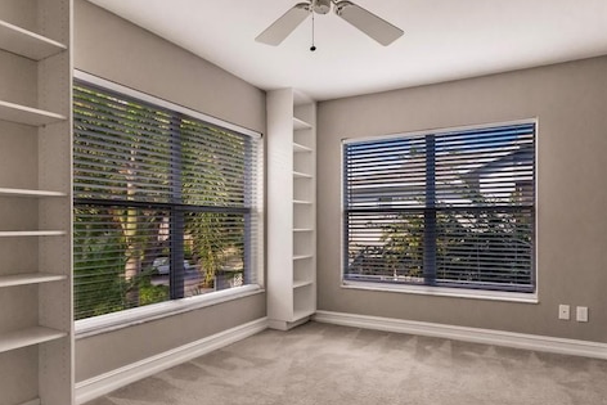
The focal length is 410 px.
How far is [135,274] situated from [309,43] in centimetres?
226

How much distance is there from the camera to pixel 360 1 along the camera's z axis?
9.08 ft

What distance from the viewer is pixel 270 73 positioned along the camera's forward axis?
413 cm

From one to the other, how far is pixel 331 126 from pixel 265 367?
9.02 feet

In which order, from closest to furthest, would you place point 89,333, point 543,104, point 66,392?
point 66,392
point 89,333
point 543,104

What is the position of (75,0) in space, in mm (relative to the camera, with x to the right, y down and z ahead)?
(-1422, -1265, 2884)

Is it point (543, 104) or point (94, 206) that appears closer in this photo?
point (94, 206)

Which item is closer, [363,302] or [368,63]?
[368,63]

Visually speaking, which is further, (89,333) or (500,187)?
(500,187)

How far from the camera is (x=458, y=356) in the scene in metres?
3.37

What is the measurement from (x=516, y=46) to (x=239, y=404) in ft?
11.2

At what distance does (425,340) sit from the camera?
3897 mm

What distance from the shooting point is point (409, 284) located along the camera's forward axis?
432 centimetres

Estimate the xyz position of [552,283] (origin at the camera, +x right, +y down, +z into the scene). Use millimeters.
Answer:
(2262, 734, 3494)

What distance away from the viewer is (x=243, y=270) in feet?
14.4

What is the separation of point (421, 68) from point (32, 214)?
3.21 metres

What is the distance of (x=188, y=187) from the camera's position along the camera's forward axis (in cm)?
371

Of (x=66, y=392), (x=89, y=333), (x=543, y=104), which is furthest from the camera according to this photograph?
(x=543, y=104)

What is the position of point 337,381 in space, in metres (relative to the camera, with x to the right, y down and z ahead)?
(0.25, 1.31, 2.94)

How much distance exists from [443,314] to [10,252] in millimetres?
3489

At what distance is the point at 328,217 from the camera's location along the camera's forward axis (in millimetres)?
4779

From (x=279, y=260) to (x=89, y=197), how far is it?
199 cm

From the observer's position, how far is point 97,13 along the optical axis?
301cm
